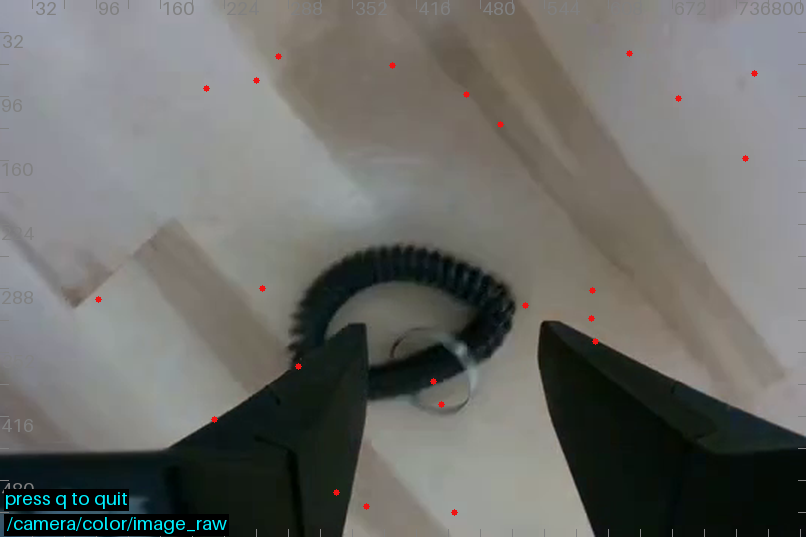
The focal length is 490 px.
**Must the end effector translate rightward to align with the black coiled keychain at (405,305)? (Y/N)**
N.

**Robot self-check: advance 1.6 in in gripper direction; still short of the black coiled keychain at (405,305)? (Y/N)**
N.

